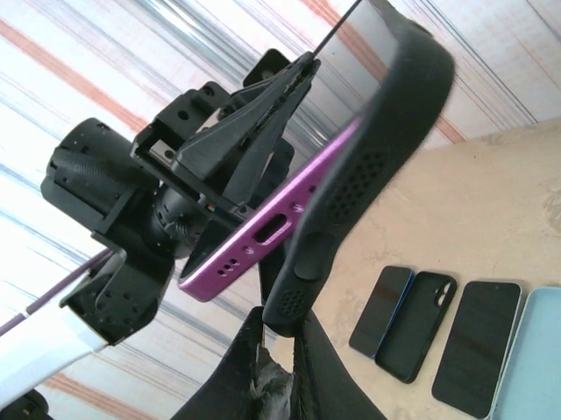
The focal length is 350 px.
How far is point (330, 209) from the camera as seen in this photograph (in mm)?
71

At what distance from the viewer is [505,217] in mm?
452

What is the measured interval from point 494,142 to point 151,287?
561 mm

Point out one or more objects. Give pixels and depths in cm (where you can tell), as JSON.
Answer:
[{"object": "black case", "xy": [421, 324], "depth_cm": 45.4}, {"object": "purple phone", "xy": [263, 236]}]

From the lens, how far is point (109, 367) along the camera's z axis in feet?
2.376

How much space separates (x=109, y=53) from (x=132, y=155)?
0.680 meters

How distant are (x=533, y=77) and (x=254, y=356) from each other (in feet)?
1.804

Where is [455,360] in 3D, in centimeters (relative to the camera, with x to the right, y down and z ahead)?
(19.8, 17.0, 38.3)

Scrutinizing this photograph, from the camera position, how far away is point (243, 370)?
67 millimetres

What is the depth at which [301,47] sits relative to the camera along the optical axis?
2.177 ft

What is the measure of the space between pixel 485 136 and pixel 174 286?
680 mm

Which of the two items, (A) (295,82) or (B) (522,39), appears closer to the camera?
(A) (295,82)

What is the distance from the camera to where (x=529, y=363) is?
32.4 centimetres

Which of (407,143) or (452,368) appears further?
(452,368)

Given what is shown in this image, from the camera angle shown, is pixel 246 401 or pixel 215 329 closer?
pixel 246 401

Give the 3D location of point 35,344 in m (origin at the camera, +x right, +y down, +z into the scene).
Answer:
(-0.205, 0.115, 0.288)

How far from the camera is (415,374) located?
1.375ft

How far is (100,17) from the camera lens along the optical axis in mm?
731
